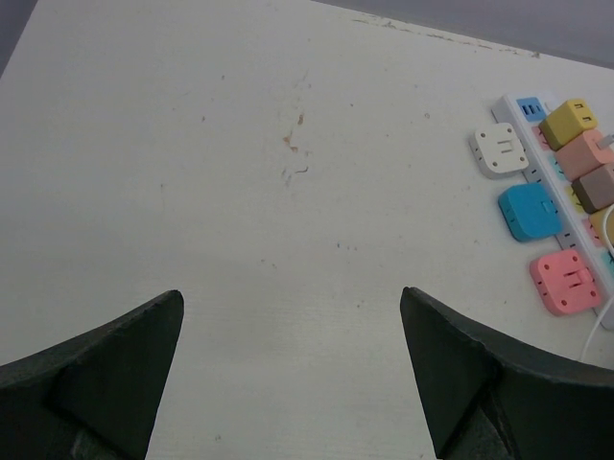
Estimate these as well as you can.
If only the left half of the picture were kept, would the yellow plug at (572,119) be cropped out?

yes

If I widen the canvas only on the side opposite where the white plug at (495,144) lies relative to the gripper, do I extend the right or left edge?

left

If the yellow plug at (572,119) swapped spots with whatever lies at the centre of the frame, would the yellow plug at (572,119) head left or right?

left

